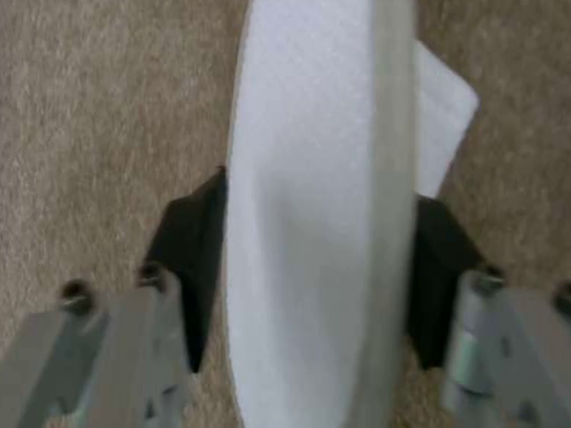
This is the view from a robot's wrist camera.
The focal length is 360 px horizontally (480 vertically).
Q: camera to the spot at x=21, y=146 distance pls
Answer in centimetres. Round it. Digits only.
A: 33
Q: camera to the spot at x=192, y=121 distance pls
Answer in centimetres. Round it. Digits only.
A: 26
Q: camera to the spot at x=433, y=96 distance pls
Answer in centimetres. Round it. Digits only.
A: 19
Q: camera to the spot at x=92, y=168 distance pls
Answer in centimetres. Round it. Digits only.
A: 30
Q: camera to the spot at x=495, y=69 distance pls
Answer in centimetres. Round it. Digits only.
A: 19
